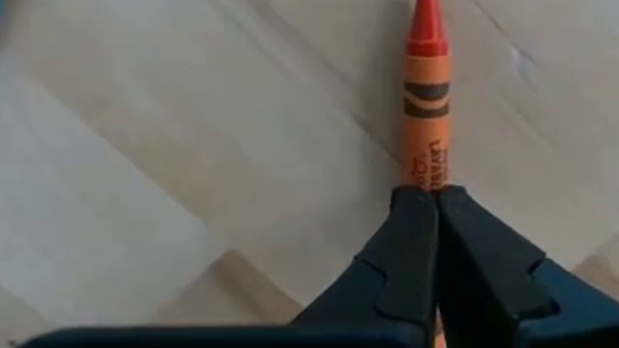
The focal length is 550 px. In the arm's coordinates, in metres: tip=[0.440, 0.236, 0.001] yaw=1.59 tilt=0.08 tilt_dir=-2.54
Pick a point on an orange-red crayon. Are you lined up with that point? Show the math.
Orange-red crayon: pixel (423, 100)
Where the gripper would land: (438, 198)
Gap right in the image ≈ -0.004 m
Gap up in the image ≈ 0.023 m
Image right, in the arm's axes = (cos(yaw), sin(yaw)) = (cos(1.59), sin(1.59)) = (-0.019, 1.000)
Image up, in the arm's axes = (-sin(yaw), cos(yaw)) = (-1.000, -0.019)
Move = gap right * image right + gap up * image up = -0.004 * (-0.019, 1.000) + 0.023 * (-1.000, -0.019) = (-0.023, -0.004) m
Goal = tip + move = (0.440, 0.236) + (-0.023, -0.004) = (0.417, 0.232) m
Length of the move = sqrt((-0.023)^2 + (-0.004)^2) = 0.023 m
Lined up (within 0.02 m)? 0.023 >= 0.02, so no
